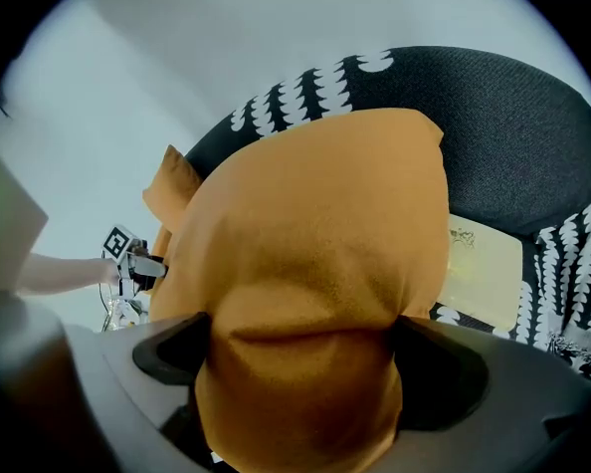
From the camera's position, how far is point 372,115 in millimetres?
120

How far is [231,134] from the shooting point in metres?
0.287

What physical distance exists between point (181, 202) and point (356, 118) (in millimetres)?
508

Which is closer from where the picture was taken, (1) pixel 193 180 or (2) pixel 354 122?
(2) pixel 354 122

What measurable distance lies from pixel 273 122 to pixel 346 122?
157mm

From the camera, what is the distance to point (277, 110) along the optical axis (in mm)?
214

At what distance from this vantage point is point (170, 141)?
15.85 inches

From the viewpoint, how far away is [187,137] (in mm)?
381

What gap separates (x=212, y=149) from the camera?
344 millimetres

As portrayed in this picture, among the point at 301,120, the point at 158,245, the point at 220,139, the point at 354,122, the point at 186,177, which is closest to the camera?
the point at 354,122

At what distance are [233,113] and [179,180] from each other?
25.6cm

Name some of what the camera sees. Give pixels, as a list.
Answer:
- pale yellow sheet (484, 263)
- pillow (311, 356)

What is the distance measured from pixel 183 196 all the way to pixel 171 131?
0.783 feet

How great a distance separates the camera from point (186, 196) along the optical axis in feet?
1.323

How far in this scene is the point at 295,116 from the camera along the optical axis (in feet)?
0.687

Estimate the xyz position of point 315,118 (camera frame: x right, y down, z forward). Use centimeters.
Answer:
(3.2, -18.2, 20.0)

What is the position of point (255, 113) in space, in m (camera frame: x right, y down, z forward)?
(-0.075, -0.233, 0.234)

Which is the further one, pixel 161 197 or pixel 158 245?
pixel 158 245
